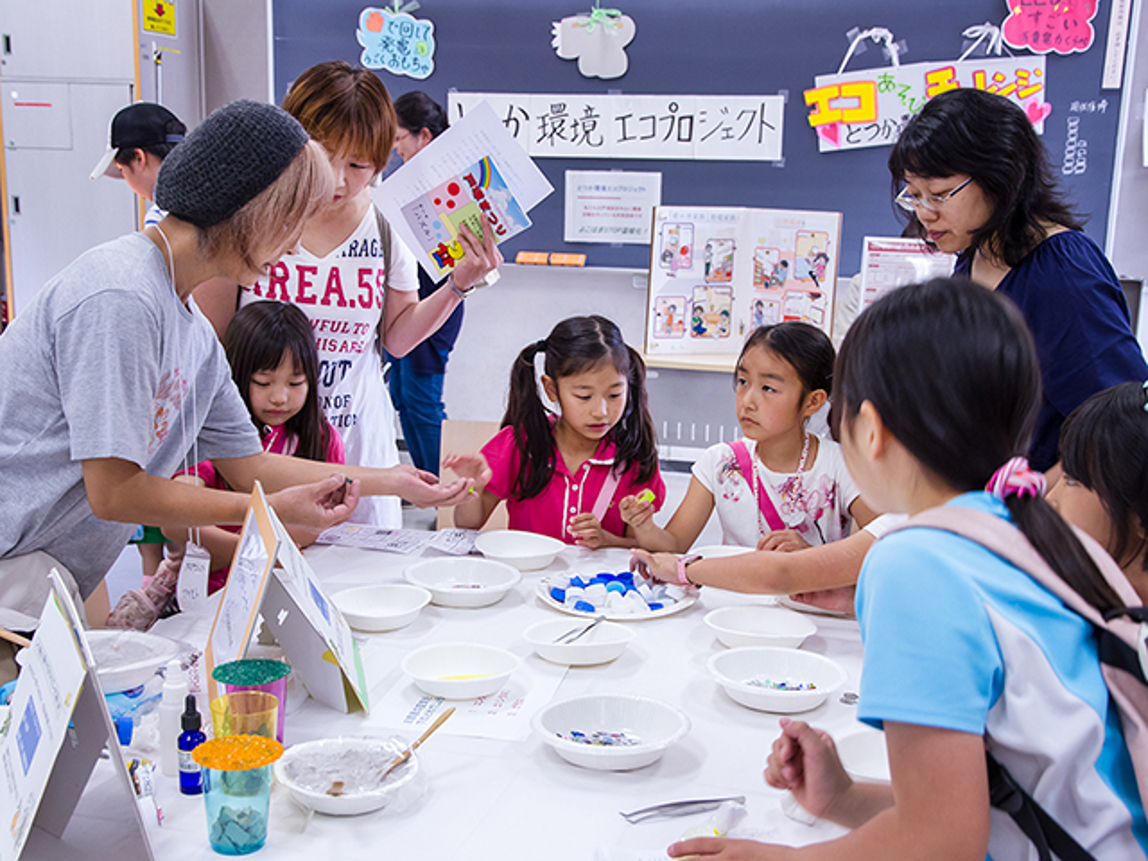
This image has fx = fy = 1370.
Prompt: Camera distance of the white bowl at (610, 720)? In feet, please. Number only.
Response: 4.9

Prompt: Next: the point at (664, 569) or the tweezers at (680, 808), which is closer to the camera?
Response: tweezers at (680, 808)

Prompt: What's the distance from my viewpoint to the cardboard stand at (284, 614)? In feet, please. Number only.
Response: 4.8

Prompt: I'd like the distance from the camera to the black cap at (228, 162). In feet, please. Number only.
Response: 5.3

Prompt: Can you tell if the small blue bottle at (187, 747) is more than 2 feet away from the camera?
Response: yes

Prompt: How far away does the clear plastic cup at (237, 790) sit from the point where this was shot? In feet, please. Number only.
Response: 4.1

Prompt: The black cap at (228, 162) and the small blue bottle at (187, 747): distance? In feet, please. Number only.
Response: 2.2

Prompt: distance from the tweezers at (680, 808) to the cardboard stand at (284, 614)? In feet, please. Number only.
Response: 1.5

